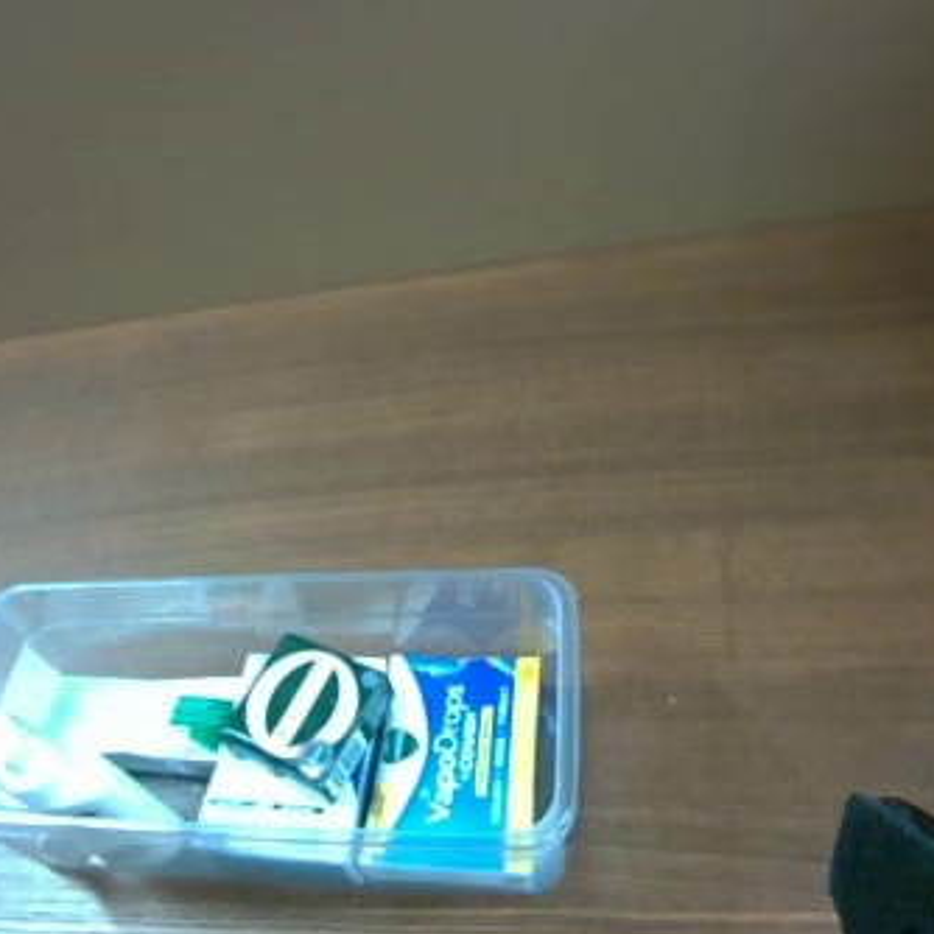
What left-right shift would put the TCP in line with the green Zam-Buk box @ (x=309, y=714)?
About 2.2 in left.
Tell me the along-axis distance from the gripper's tips to the green Zam-Buk box.
About 11.1 in.
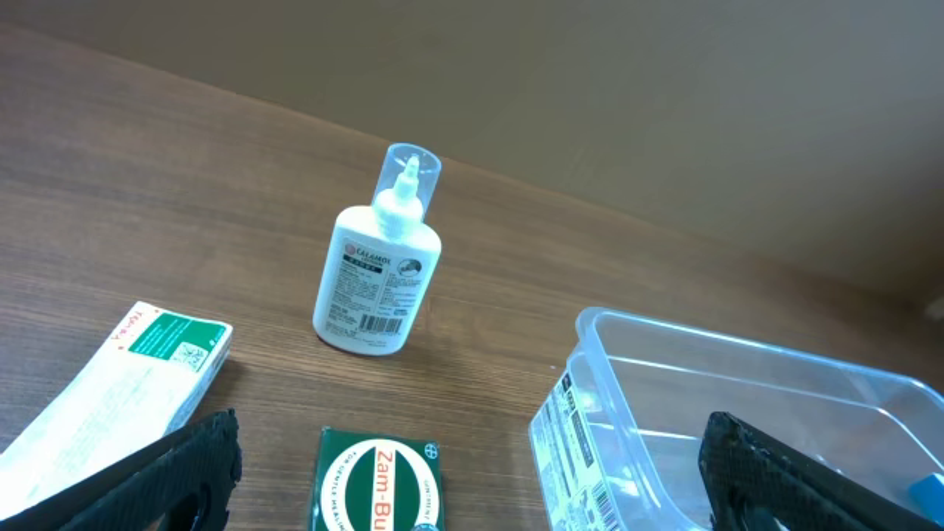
What left-right shift would put the TCP in line with the small white bottle?
About 1.9 in left.
Tell me the along-axis distance from the gripper's tips to the small white bottle.
About 6.7 in.
